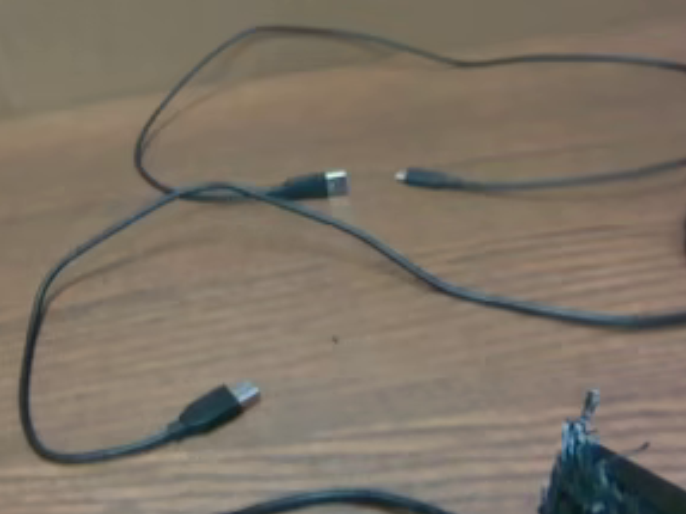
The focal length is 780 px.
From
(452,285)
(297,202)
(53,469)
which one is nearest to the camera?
(53,469)

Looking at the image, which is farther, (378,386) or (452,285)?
(452,285)

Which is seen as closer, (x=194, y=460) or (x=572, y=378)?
(x=194, y=460)

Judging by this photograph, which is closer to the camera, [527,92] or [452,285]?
[452,285]

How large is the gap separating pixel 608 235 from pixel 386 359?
0.158m

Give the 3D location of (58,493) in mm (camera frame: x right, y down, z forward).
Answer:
(-131, 110, 349)

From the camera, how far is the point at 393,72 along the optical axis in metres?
0.650

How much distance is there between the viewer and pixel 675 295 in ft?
1.445

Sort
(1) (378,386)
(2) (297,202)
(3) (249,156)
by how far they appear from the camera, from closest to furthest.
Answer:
(1) (378,386), (2) (297,202), (3) (249,156)

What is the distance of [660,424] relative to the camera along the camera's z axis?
0.379m

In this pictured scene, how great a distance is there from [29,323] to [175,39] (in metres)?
0.296

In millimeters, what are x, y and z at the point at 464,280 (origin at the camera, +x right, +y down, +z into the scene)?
(64, 12, 454)

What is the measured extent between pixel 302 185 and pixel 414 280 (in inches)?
4.22

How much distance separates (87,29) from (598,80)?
15.66 inches

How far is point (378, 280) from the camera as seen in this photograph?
0.456 meters

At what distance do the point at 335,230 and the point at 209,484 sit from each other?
0.191 m

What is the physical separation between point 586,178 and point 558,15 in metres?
0.218

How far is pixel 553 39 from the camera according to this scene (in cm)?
67.6

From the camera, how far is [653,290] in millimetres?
444

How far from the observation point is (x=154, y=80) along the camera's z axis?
0.642 m

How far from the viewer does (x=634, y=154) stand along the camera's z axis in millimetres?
540

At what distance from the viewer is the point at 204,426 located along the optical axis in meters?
0.372

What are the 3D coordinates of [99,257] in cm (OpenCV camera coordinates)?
(-15.5, 0.1, 47.9)
